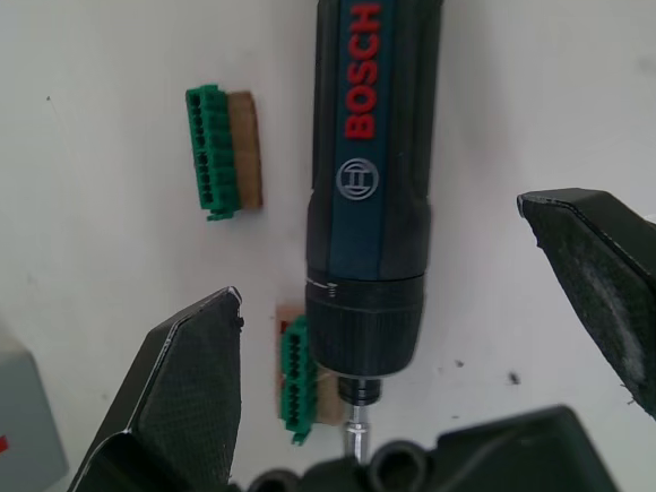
### Given point (163, 438) and point (5, 307), return the one closer to the camera.
point (163, 438)

### distance camera point (231, 126)
(in inches)
5.7

### how far between point (575, 294) and point (231, 126)
(in inches)
4.4

